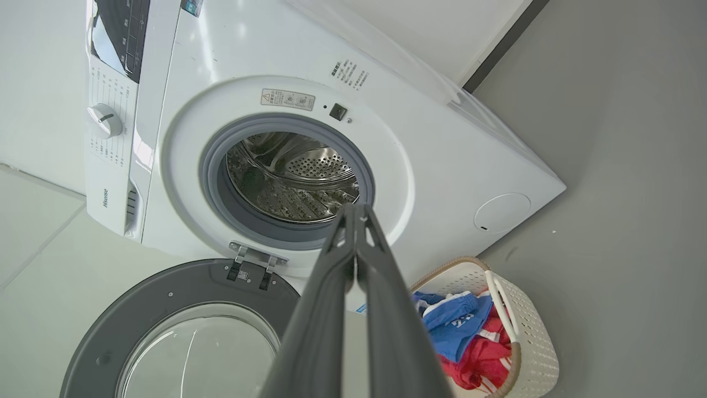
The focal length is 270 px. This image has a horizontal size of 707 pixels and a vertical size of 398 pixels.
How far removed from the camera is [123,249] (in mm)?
1241

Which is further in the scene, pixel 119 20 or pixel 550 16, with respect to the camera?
pixel 550 16

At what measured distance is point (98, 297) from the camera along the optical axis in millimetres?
1075

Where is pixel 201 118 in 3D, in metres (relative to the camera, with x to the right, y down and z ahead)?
(-0.239, -0.127, 0.438)

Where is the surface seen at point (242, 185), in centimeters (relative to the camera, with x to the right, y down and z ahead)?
(-27.4, -2.9, 70.1)

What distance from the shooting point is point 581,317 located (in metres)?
0.442

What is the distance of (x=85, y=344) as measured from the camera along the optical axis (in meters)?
0.457

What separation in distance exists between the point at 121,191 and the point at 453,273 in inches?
27.01

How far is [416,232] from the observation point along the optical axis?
0.585m

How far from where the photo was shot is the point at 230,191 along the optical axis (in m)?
0.603

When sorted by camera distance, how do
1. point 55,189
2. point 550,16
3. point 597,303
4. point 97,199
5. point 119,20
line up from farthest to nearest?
point 55,189 → point 550,16 → point 97,199 → point 597,303 → point 119,20

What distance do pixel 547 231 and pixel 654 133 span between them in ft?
0.796

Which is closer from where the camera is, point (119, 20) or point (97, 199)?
point (119, 20)

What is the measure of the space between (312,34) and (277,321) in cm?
55.8

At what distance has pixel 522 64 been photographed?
2.650 feet

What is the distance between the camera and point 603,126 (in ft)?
1.740

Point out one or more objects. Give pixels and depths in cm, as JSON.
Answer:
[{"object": "door", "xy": [182, 331], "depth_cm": 52.4}]

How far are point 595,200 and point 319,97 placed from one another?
53.2cm
